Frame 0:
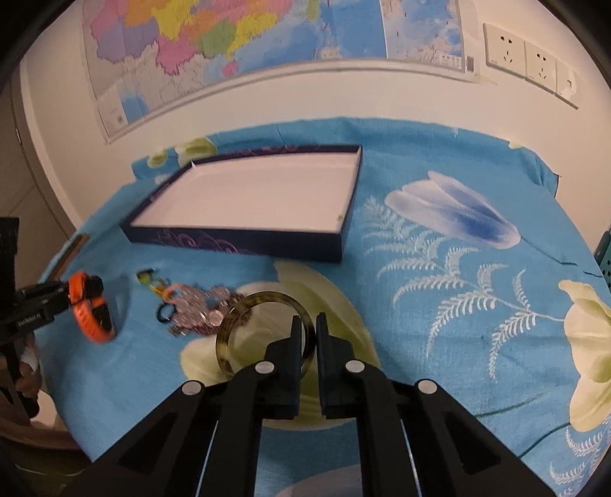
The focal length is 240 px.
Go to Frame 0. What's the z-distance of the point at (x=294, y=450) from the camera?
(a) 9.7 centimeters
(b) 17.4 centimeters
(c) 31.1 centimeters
a
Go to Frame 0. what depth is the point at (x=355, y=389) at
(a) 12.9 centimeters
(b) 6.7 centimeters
b
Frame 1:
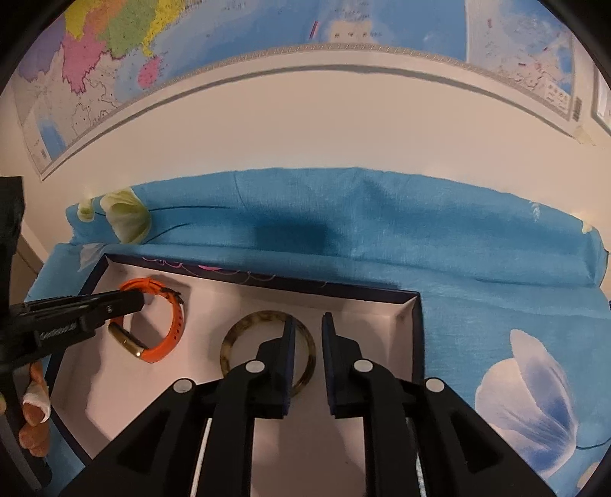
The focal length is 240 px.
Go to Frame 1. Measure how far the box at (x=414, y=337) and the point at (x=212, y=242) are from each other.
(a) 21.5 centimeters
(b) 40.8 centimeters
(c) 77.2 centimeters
a
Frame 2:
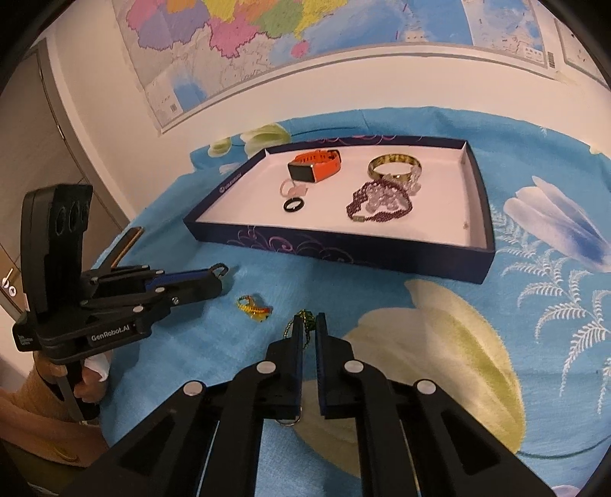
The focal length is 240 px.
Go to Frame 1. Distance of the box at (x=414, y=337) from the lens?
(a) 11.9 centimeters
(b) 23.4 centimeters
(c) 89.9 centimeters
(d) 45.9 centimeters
a
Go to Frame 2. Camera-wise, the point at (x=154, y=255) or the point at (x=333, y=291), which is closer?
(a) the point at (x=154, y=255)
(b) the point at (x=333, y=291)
b
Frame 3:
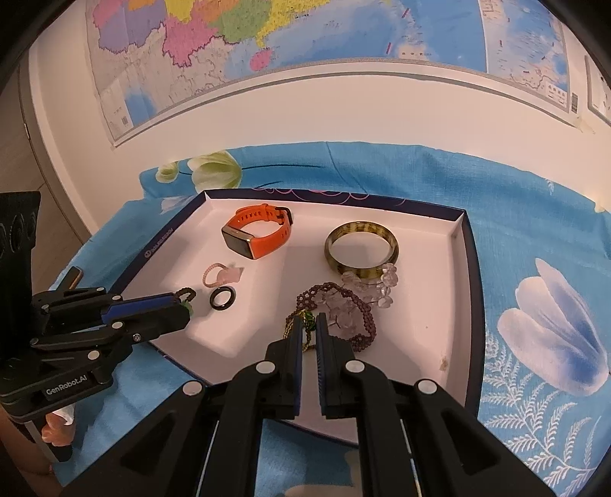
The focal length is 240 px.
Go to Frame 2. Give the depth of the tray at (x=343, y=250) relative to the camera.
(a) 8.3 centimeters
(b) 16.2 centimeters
b
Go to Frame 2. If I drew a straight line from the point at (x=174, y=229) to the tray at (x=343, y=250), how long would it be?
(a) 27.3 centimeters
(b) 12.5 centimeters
a
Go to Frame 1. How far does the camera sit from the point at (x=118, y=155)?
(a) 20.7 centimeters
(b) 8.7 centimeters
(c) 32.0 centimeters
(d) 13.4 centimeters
a
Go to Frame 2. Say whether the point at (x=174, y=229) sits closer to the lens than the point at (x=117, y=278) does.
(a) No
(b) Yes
a
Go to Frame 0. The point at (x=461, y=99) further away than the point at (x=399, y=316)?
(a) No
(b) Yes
b
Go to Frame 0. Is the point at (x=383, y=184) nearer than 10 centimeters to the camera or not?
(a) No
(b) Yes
a
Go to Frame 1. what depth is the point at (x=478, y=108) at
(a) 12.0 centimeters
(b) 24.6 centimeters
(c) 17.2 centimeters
a
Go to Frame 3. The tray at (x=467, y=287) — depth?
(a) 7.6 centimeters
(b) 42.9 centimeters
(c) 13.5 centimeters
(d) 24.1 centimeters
c
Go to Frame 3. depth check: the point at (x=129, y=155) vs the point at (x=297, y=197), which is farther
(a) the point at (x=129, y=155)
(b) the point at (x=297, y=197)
a
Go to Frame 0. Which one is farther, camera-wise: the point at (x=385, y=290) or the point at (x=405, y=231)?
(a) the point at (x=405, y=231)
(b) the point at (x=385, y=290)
a
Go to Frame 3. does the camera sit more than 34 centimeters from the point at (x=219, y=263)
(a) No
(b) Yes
a
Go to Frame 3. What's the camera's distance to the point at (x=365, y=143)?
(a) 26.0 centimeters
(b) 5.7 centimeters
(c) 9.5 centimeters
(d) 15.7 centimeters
a
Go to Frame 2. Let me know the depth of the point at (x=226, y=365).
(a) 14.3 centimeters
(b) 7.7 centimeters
a
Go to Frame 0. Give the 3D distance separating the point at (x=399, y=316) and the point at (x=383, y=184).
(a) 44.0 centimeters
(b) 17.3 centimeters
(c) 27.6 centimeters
b
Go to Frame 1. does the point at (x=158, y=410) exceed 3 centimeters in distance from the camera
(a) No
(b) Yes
b
